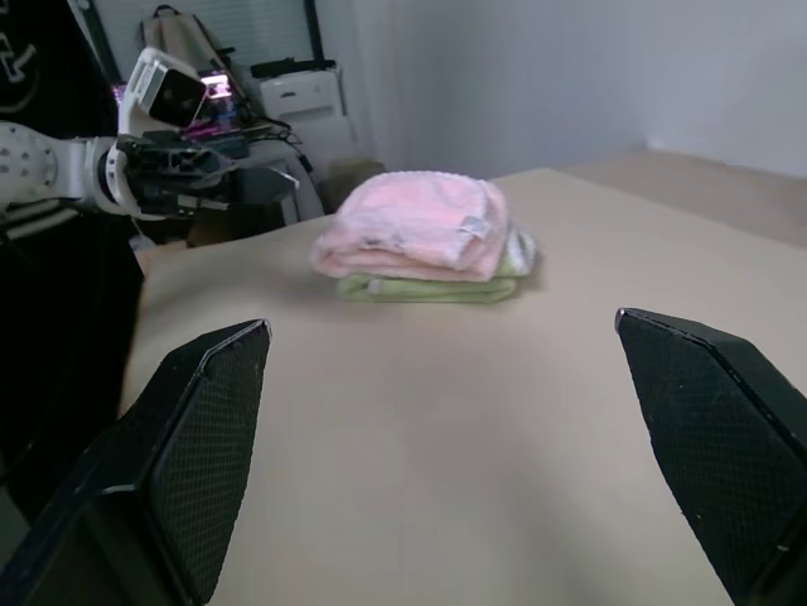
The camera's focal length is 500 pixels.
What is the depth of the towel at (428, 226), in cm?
45.7
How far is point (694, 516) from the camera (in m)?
0.076
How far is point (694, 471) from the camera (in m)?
0.076
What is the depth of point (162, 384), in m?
0.069
